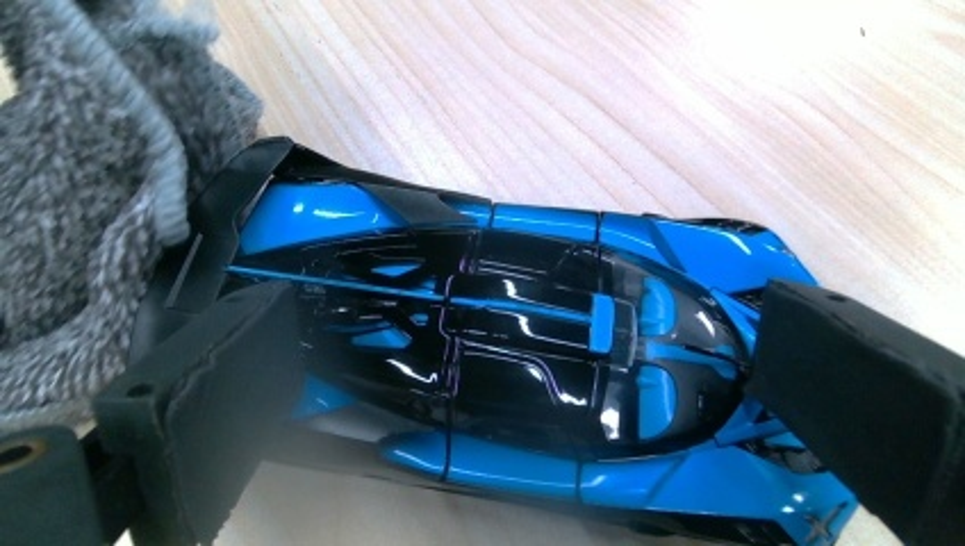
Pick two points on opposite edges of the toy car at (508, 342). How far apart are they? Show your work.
Actual size ≈ 6.1 cm
Opposite edges: (482, 490), (533, 208)
Apparent size = √((533 − 482)² + (490 − 208)²) = 287 px
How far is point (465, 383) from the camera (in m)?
0.09
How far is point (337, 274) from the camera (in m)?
0.10
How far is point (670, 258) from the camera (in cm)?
10.9
